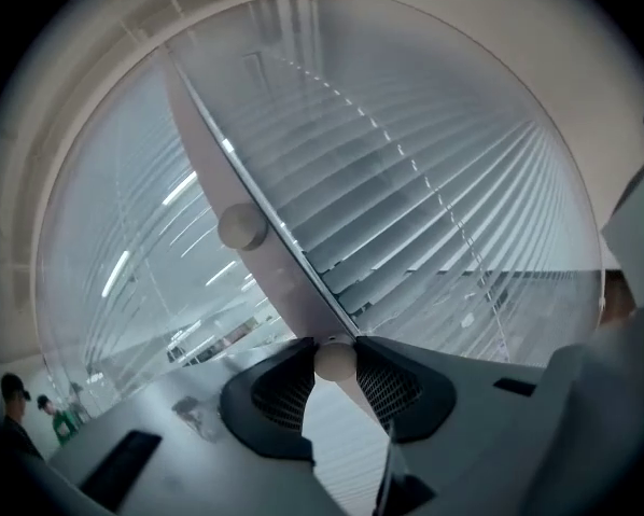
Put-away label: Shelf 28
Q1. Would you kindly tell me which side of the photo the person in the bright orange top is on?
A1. The left side, but the top is green.

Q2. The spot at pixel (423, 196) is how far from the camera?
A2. The spot at pixel (423, 196) sits about 13.9 cm away.

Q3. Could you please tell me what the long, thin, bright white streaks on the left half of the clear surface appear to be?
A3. Light reflections

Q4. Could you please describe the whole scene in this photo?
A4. This is a wide-angle indoor view with a pale gripper with dark, ridged fingertips at the bottom. A large, clear, rounded surface fills much of the view, with long pale slats and bright light reflections visible across it. Two people are at the lower left, and a pale strip with a round knob runs diagonally near the middle.

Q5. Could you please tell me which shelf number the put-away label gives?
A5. Shelf 28

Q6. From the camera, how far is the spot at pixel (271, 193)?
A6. Approximately 13.3 cm.

